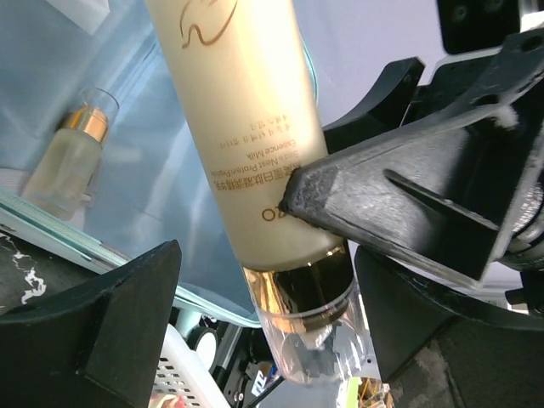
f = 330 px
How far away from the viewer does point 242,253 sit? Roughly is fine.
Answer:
~11 centimeters
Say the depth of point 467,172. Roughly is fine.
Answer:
~12 centimeters
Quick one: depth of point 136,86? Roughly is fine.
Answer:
~36 centimeters
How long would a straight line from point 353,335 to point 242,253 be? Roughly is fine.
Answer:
~5 centimeters
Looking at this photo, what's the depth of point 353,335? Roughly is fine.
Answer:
~12 centimeters
